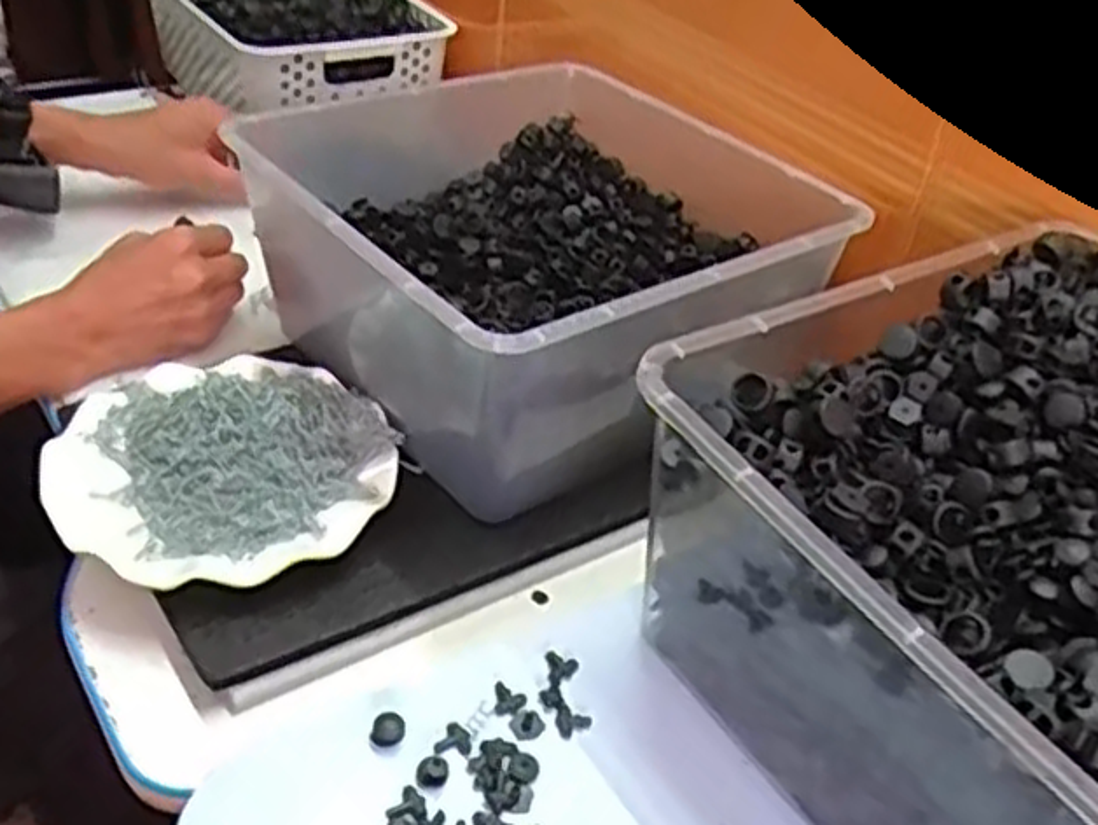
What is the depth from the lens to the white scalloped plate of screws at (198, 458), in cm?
62.5
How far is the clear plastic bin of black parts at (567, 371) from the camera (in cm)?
71.7
